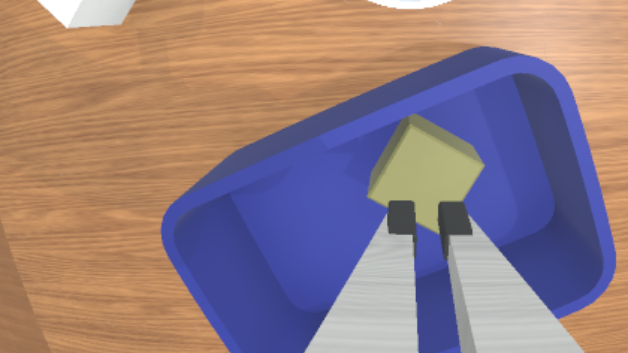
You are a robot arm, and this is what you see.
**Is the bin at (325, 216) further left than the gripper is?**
yes

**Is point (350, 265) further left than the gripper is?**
yes

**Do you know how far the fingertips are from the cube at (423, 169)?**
0.076 m from the fingertips.

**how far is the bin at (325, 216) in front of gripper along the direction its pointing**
Looks like 0.120 m.

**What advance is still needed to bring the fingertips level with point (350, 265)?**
I'd say 0.120 m.

